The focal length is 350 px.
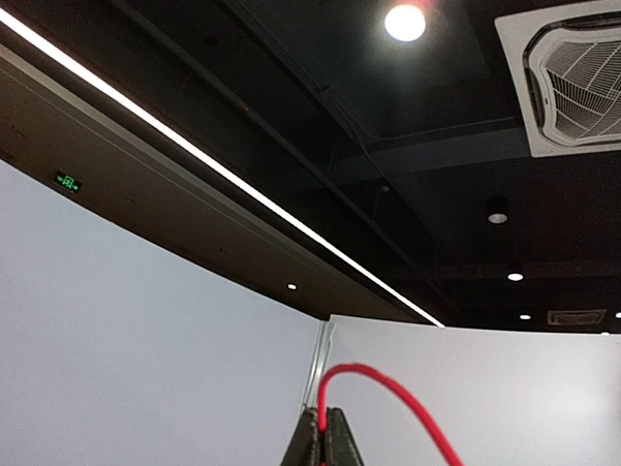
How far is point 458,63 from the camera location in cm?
181.7

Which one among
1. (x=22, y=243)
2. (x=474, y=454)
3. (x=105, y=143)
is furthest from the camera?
(x=105, y=143)

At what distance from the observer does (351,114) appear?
2.425 metres

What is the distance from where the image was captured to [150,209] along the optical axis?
10.799 feet

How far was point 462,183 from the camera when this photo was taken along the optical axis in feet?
8.954

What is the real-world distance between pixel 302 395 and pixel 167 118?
2.110 meters

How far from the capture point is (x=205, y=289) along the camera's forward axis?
2.599ft

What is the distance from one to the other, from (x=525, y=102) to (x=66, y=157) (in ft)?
11.545

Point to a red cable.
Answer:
(398,393)

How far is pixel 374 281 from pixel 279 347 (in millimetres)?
3496

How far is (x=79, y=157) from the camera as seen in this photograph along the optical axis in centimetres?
264.4

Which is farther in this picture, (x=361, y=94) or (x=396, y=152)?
(x=396, y=152)

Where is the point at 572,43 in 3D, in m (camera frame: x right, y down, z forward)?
(1.008, -0.745, 0.946)

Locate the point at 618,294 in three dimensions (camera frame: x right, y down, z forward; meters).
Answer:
(3.562, 0.690, 2.886)

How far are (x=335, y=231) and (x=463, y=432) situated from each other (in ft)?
10.122

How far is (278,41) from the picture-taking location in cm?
202.4

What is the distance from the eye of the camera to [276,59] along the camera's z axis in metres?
2.173

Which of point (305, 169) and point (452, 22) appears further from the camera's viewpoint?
point (305, 169)
